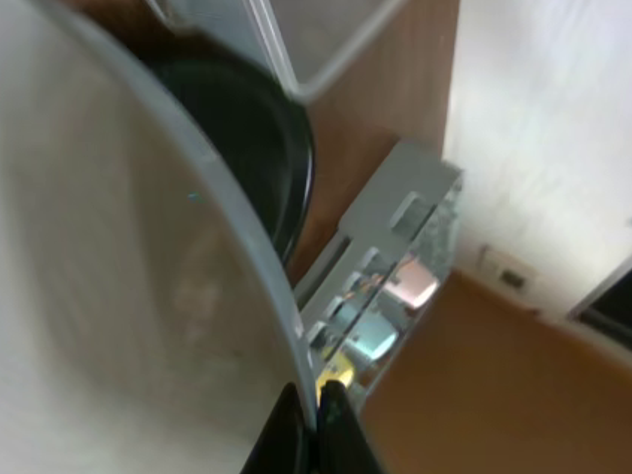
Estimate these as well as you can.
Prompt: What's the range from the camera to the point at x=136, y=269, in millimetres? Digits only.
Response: 119

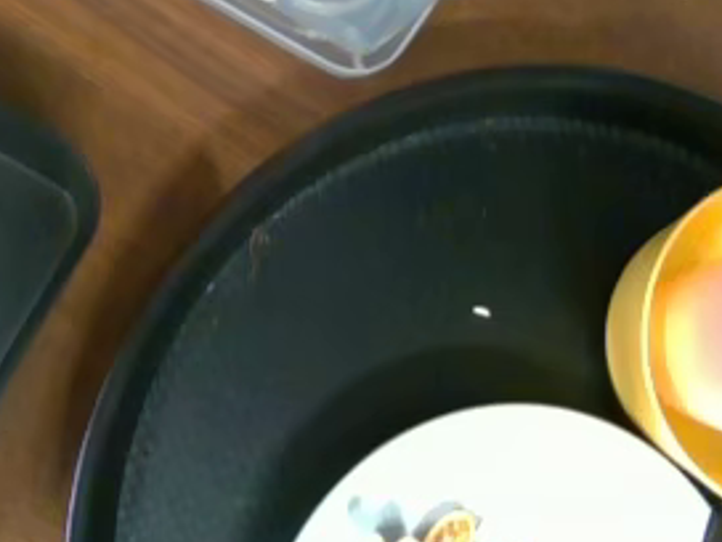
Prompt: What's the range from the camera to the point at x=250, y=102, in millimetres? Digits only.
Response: 323

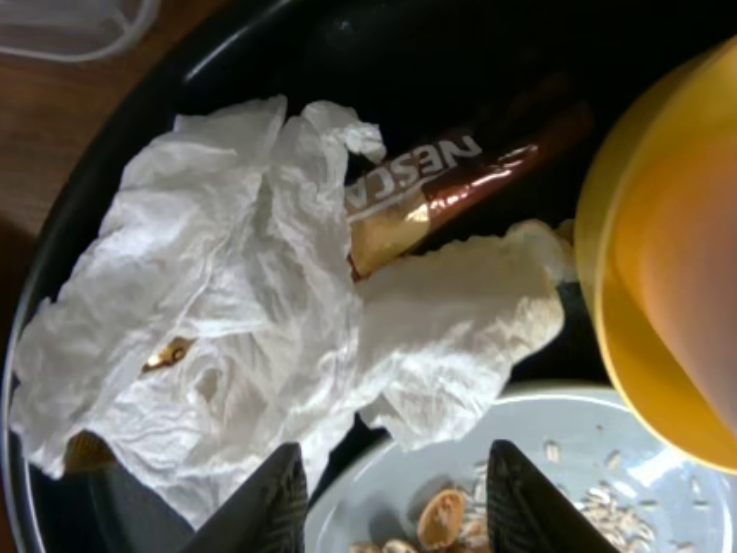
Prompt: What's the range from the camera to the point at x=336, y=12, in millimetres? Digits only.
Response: 144

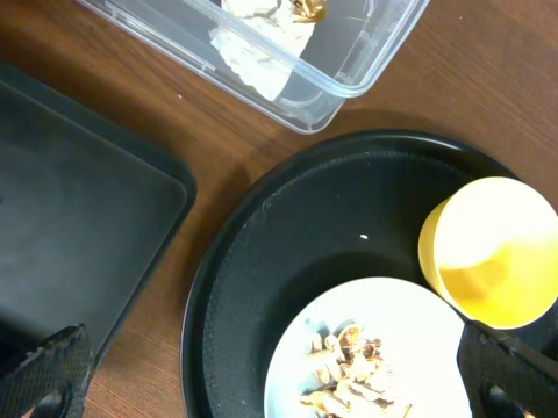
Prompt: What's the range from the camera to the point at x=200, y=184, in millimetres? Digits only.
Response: 316

